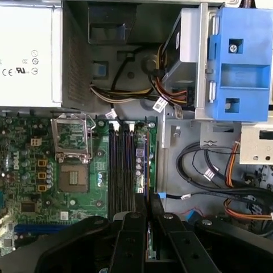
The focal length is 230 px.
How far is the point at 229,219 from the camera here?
32.9 cm

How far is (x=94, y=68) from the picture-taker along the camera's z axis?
0.32 meters

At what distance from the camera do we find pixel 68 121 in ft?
0.98

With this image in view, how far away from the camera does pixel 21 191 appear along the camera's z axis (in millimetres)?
325

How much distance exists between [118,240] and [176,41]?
6.33 inches

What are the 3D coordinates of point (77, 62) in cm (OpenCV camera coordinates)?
(-6.0, -7.6, 22.8)

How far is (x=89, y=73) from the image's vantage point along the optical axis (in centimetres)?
30.1

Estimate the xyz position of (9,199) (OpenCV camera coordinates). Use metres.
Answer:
(-0.188, 0.093, 0.325)

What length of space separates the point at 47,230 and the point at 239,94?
1.020 ft

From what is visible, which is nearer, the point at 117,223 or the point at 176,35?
the point at 117,223

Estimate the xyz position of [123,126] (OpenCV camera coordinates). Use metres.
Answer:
(-0.018, -0.013, 0.307)

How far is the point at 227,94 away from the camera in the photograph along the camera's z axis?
0.17 meters

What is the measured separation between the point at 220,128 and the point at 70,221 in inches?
9.89

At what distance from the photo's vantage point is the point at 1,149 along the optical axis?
31.9 centimetres

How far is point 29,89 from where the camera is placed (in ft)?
0.57

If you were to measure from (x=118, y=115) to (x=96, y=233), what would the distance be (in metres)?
0.24

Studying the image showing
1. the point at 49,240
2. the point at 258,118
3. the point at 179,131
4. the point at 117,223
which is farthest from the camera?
the point at 179,131

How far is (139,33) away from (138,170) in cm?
17.8

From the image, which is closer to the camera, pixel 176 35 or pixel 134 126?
pixel 176 35

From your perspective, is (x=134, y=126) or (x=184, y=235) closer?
(x=184, y=235)

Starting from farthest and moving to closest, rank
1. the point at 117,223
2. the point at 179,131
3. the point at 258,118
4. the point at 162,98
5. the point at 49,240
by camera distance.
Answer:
the point at 179,131 > the point at 162,98 > the point at 258,118 > the point at 117,223 > the point at 49,240

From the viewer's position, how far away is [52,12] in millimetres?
172

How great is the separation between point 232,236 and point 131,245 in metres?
0.04
